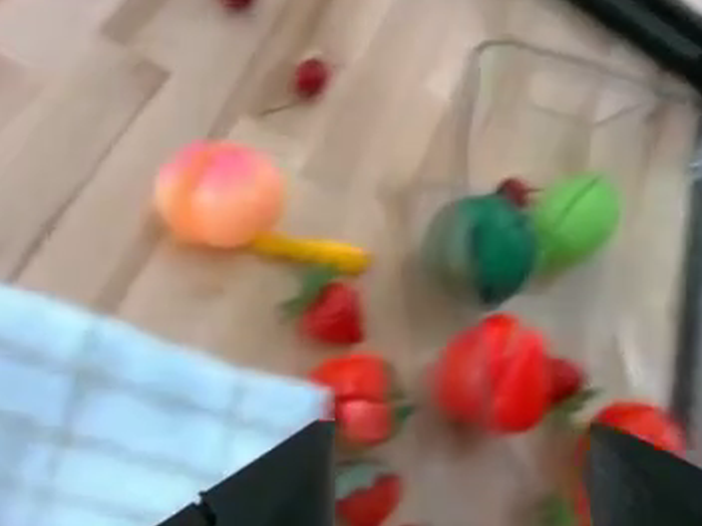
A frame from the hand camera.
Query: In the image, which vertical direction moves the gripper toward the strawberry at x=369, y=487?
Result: Down.
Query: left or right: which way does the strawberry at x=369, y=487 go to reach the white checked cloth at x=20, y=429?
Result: Left.
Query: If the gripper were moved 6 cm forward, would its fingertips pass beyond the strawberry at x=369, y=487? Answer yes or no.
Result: No.
